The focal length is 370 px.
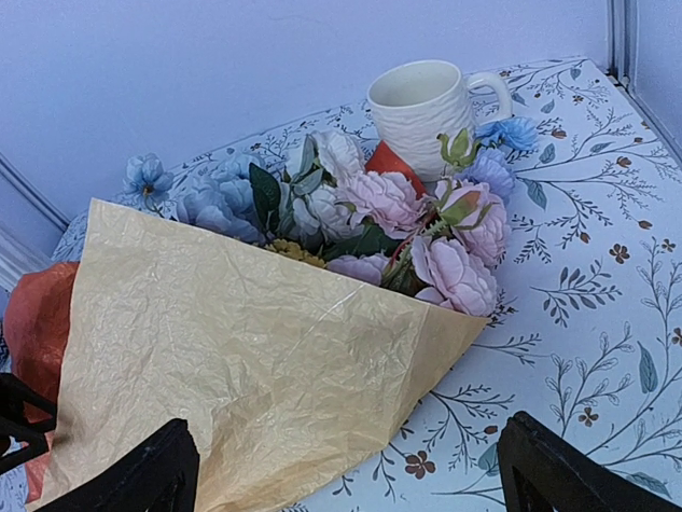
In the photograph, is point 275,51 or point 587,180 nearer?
point 587,180

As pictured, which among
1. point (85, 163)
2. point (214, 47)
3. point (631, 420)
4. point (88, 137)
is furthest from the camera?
point (85, 163)

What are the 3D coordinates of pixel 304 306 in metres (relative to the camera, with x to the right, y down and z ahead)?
(-0.020, 0.028, 0.200)

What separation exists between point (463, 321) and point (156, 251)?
198 millimetres

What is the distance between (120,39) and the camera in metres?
0.413

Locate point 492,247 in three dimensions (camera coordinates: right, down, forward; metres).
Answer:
(0.098, -0.005, 0.223)

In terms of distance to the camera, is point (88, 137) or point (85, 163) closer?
point (88, 137)

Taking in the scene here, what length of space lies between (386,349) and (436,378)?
4.2cm

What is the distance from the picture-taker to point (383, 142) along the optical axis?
0.330 meters

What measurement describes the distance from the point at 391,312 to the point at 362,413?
2.52 inches

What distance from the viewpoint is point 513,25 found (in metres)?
0.363

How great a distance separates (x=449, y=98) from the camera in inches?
10.71

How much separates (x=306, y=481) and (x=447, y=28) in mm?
488

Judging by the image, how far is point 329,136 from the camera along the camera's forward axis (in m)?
0.297

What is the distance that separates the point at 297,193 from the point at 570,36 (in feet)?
1.359

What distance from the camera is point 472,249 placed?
22.3 centimetres

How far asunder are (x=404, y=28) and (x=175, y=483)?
0.484 m

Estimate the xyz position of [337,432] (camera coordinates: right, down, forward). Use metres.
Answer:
(-0.002, 0.105, 0.201)

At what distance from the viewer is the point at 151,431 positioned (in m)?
0.216

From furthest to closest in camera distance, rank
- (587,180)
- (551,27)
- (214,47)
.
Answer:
(214,47), (551,27), (587,180)

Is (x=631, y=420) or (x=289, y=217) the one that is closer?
(x=631, y=420)

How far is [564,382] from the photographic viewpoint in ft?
0.628

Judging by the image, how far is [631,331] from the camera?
0.186m
